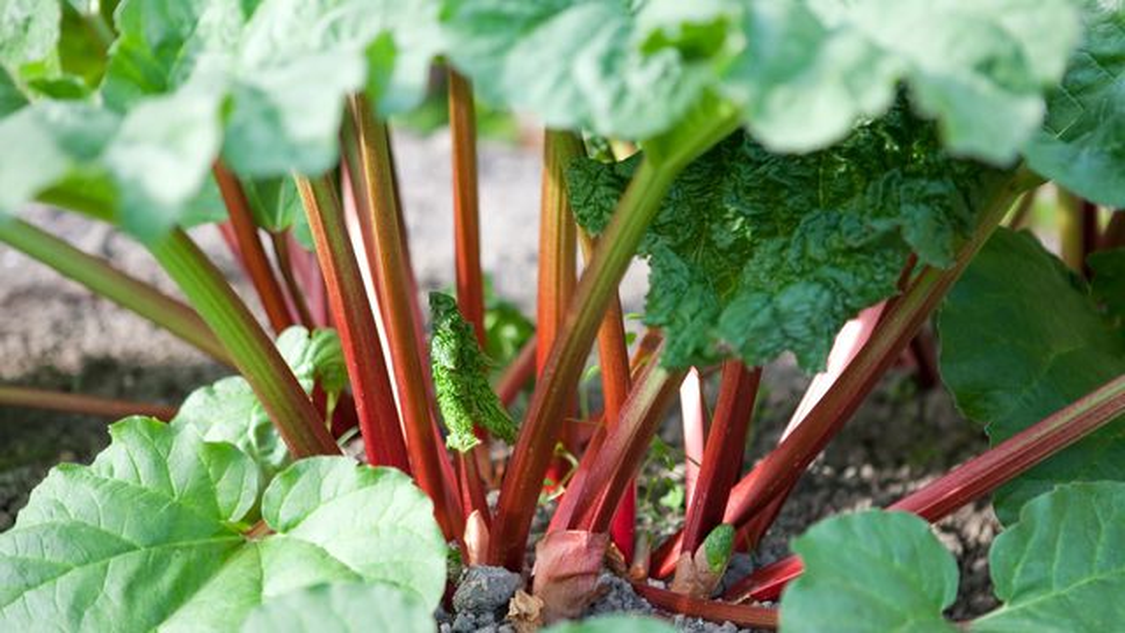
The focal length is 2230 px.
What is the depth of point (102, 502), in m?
1.288
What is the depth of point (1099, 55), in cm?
131.0
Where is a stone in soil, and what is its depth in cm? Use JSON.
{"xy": [486, 589], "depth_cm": 132.1}
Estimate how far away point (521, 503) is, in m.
1.341
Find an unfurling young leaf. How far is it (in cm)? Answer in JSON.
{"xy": [463, 378], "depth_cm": 132.5}
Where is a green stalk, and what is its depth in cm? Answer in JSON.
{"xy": [587, 329], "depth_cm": 126.8}
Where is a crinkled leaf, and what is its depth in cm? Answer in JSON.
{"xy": [790, 236], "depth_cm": 127.5}
